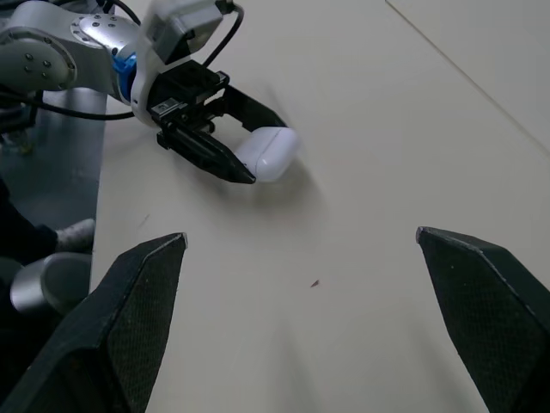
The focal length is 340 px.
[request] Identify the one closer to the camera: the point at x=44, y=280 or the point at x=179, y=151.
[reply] the point at x=179, y=151
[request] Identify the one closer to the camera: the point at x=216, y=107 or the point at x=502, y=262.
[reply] the point at x=502, y=262
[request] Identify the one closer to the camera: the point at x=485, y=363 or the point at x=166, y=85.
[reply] the point at x=485, y=363
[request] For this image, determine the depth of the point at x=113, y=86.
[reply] around 11.9 inches
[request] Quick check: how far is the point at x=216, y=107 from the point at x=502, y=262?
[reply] around 10.5 inches
